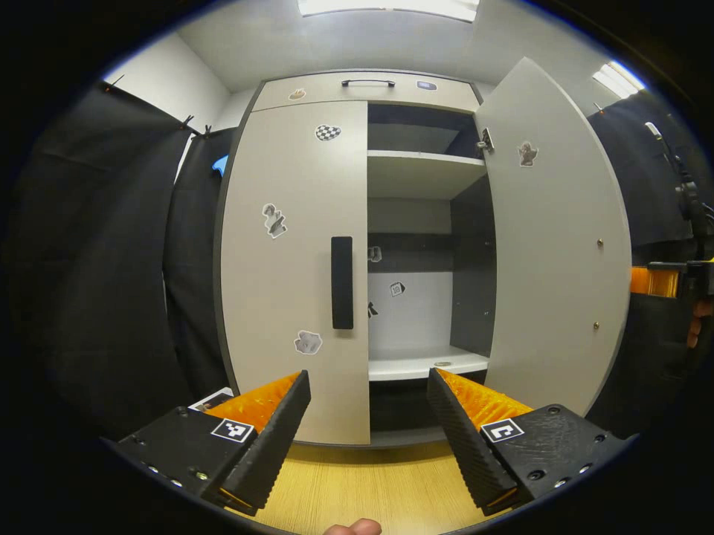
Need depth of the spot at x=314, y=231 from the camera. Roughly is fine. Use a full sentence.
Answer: The camera sees the spot at x=314, y=231 at a depth of 0.35 m.
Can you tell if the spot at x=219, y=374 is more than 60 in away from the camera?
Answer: No.
